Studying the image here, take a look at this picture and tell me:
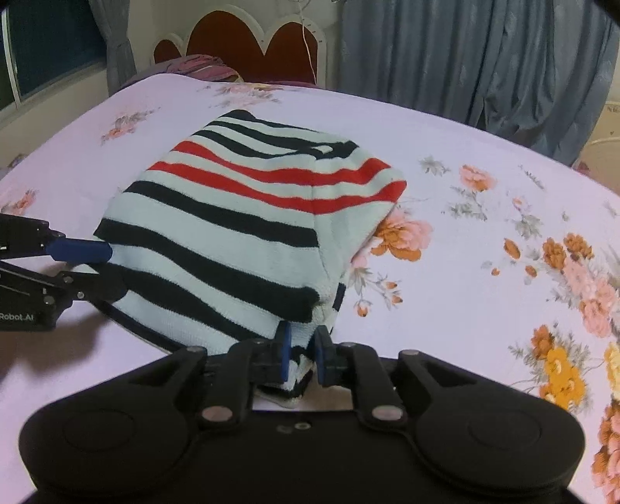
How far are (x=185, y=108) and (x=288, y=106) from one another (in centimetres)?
20.2

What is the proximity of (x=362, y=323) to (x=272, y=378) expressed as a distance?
10.4 cm

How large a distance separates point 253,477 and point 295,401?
0.354 ft

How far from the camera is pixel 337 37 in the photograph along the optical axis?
121.7cm

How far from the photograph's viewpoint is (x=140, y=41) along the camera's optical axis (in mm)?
1437

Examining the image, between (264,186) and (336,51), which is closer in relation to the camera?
(264,186)

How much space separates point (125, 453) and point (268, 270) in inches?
5.50

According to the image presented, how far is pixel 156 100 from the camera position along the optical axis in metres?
0.50

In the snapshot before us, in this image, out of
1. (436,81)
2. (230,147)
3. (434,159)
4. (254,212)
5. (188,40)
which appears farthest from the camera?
(188,40)

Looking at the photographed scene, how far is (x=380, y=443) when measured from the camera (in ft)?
0.16

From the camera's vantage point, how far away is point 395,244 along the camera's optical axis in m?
0.24

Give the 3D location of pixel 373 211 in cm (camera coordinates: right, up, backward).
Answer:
(5.3, 4.0, -21.7)

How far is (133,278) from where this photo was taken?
0.17 metres

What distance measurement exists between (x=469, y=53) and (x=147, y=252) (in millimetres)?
1570

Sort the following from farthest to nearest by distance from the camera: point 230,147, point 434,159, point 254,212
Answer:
point 434,159
point 230,147
point 254,212

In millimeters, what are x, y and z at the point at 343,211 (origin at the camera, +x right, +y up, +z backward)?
(29, 39, -211)

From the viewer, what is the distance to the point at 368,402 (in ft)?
0.20

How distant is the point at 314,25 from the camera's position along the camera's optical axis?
120.2 cm

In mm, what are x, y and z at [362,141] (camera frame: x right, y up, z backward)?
(78, 166, -362)

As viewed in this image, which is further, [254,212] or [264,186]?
[264,186]

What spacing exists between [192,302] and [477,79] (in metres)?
1.58

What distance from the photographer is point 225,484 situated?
0.04 metres

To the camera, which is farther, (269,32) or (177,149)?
(269,32)
